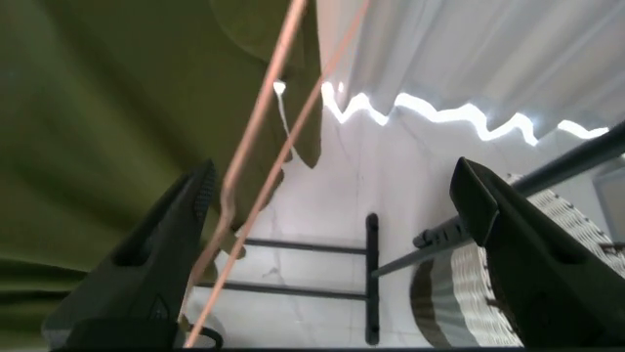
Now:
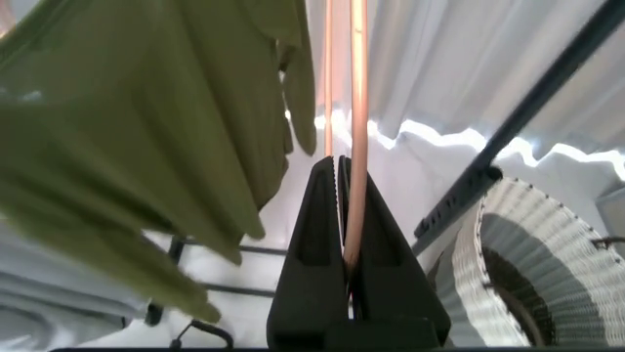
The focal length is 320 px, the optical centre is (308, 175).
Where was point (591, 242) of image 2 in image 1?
[599, 245]
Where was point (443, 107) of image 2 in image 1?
[443, 80]
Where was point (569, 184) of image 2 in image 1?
hidden
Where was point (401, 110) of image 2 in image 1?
[398, 83]
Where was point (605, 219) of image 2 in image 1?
[603, 202]
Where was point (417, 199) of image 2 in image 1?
[411, 182]
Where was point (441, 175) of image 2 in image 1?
[437, 154]
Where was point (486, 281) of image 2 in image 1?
[491, 297]
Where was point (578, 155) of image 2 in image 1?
[580, 132]
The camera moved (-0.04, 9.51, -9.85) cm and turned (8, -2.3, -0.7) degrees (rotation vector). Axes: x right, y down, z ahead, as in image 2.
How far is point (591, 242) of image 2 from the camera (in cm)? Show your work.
Match in image 1: (599, 245)
Lens distortion: too large to triangulate
Depth ≈ 70.8 cm
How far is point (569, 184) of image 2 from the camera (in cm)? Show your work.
Match in image 1: hidden, so can't triangulate
Depth ≈ 127.5 cm
